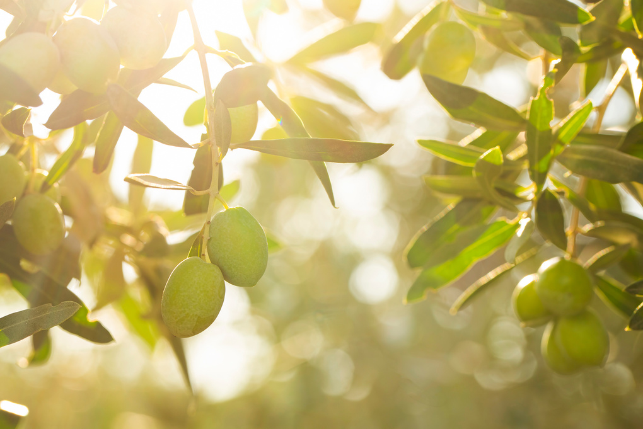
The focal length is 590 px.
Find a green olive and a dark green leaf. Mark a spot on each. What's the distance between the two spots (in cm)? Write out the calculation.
Green olive: pixel (192, 297), depth: about 16.4 cm
Dark green leaf: pixel (318, 149), depth: about 18.0 cm
Difference in the image plane: about 5.5 cm
Depth difference = 18.0 - 16.4 = 1.6 cm
Total distance = sqrt(difference in the image plane^2 + depth difference^2) = sqrt(5.5^2 + 1.6^2) = 5.7 cm
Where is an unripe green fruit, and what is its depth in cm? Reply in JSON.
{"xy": [237, 246], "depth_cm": 17.3}
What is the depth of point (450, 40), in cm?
25.8
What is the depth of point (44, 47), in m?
0.162
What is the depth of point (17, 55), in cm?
15.7
